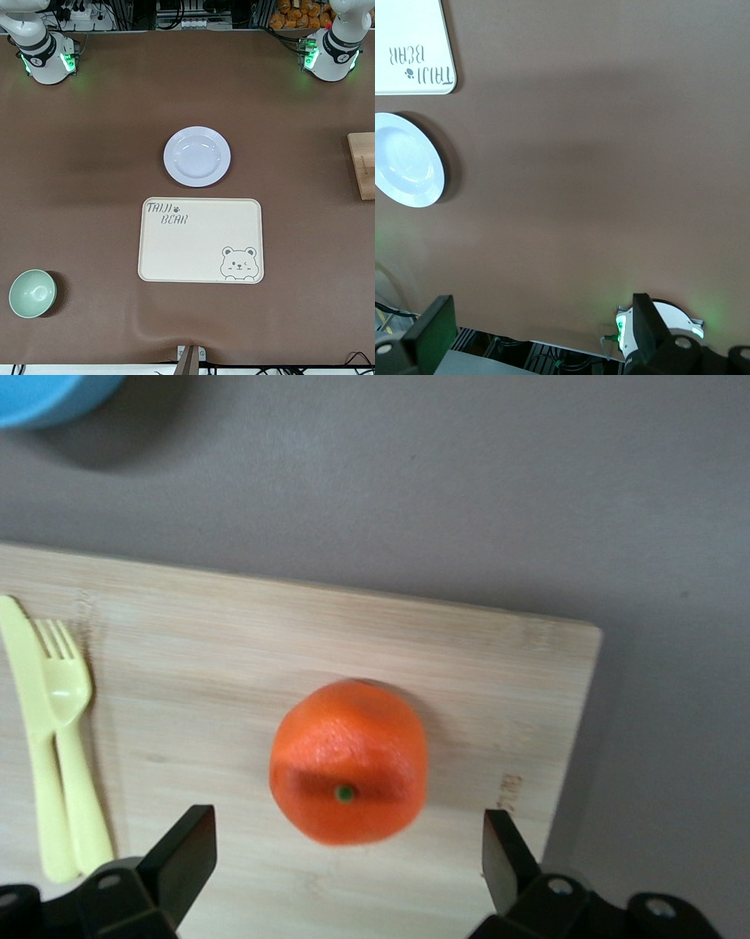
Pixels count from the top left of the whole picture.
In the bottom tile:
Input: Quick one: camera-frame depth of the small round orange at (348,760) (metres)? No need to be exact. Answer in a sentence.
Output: From where the picture was taken, the small round orange at (348,760) is about 0.19 metres away.
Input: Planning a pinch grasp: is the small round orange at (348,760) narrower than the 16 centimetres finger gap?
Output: yes
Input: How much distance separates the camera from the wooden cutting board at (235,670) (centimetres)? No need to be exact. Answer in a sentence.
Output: Looking through the camera, the wooden cutting board at (235,670) is about 24 centimetres away.
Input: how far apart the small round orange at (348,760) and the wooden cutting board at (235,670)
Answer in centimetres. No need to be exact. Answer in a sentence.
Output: distance from the small round orange at (348,760) to the wooden cutting board at (235,670) is roughly 9 centimetres
